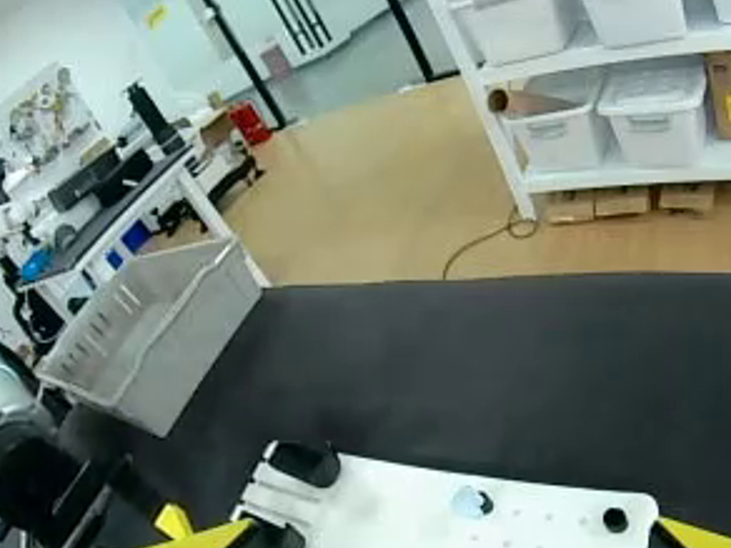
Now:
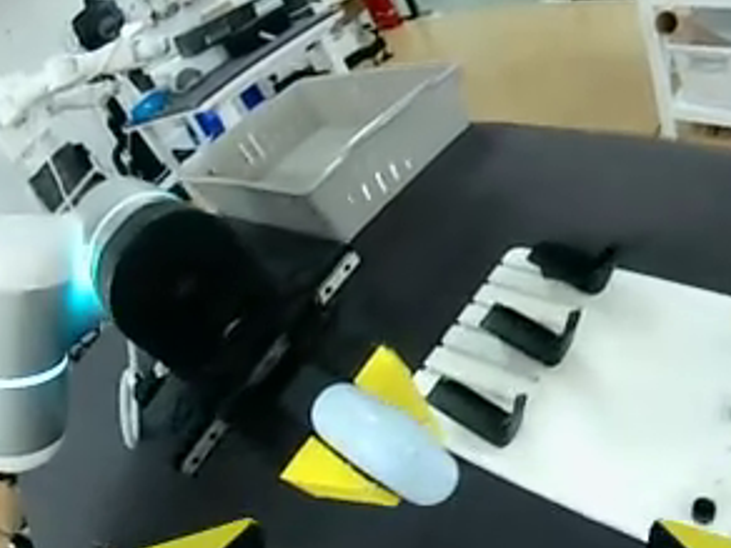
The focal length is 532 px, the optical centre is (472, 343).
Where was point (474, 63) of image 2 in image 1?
[339, 169]
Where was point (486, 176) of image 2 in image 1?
[269, 353]
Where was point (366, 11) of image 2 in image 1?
[236, 128]
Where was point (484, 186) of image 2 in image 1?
[266, 364]
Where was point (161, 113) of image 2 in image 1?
[43, 275]
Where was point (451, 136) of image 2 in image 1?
[246, 309]
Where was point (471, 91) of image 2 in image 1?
[338, 199]
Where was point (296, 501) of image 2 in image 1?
out of view
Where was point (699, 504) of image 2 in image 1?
out of view
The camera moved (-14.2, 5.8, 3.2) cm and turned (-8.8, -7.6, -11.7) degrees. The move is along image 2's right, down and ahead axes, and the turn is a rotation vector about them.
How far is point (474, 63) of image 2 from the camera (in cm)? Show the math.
Same point in image 1: (339, 169)
Lens distortion: too large to triangulate
Depth ≈ 276.6 cm
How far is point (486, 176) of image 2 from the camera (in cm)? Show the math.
Same point in image 1: (269, 353)
Lens distortion: too large to triangulate
Depth ≈ 48.9 cm
